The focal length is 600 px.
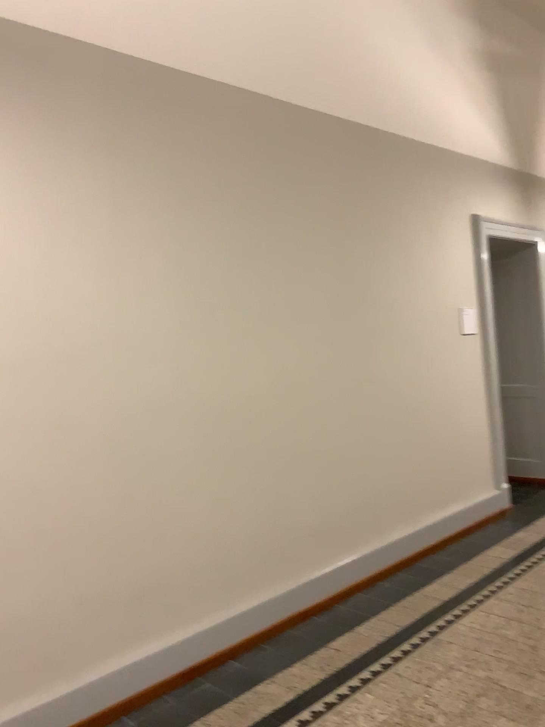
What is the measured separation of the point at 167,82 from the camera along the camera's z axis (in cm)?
305

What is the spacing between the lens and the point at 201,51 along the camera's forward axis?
10.5ft

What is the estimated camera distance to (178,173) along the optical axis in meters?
3.07

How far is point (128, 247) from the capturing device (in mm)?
2846

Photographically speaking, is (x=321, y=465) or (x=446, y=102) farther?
(x=446, y=102)

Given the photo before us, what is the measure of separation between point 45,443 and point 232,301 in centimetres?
125

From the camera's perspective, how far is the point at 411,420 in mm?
4359

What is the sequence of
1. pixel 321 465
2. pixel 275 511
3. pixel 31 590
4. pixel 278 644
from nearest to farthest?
pixel 31 590
pixel 278 644
pixel 275 511
pixel 321 465

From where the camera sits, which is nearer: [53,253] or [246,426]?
[53,253]

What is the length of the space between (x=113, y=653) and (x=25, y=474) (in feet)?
3.02

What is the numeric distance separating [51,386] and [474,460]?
359 cm

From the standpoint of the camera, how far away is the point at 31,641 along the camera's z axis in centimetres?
244

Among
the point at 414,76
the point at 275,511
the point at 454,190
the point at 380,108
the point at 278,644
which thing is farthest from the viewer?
the point at 454,190

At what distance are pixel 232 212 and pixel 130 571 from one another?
6.24ft

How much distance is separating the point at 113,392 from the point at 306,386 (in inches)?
50.5

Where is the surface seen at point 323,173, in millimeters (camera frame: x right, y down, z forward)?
(335, -1165, 3854)

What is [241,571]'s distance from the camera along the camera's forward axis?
322 centimetres

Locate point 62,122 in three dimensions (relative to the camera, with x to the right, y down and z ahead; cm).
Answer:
(-92, -102, 265)

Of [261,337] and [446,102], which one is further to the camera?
[446,102]

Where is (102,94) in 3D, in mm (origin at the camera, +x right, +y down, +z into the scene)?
(-782, -1211, 2789)

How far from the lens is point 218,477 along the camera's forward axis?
3156 millimetres

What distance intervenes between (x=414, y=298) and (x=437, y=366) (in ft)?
1.88

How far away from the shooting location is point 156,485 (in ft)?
9.48
